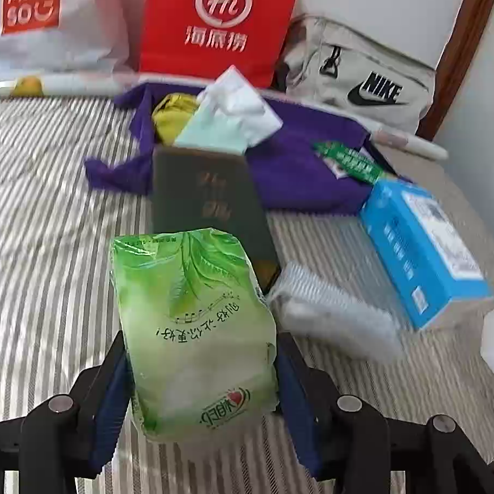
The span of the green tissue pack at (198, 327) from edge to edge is 0.050 m.
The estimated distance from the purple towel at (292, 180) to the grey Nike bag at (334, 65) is 0.335 m.
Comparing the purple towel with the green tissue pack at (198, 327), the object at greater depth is the purple towel.
